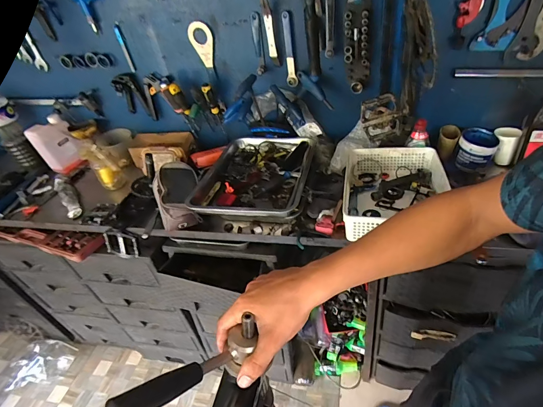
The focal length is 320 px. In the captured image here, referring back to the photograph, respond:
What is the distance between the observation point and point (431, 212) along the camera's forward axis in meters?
0.369

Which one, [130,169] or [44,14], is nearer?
[44,14]

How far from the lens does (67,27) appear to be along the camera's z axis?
1.016 meters

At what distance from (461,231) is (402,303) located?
1.953 ft

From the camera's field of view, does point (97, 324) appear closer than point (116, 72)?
No

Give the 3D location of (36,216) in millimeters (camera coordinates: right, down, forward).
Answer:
(-732, 40, 1074)

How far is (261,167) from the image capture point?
0.990 m

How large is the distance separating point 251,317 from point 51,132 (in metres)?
1.143

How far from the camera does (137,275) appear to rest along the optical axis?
42.67 inches

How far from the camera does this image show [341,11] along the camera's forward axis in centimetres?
81.6

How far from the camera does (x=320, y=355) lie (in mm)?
1345

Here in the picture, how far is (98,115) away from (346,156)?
0.897 m

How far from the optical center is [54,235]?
1.075m

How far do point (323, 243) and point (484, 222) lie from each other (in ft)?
1.471

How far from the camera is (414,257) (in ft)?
1.229

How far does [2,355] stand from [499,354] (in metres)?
2.188

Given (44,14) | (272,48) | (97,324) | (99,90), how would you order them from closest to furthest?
(272,48) → (44,14) → (99,90) → (97,324)

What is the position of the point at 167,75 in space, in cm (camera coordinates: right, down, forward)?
(-33.2, -41.6, 106.2)

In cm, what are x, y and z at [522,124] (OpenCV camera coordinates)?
(72.0, -22.6, 85.2)

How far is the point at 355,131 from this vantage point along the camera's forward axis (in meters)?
0.971

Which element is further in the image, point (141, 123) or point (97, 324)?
point (97, 324)

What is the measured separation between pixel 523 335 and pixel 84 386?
177.9cm

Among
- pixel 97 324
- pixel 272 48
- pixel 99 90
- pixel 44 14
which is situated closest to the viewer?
pixel 272 48
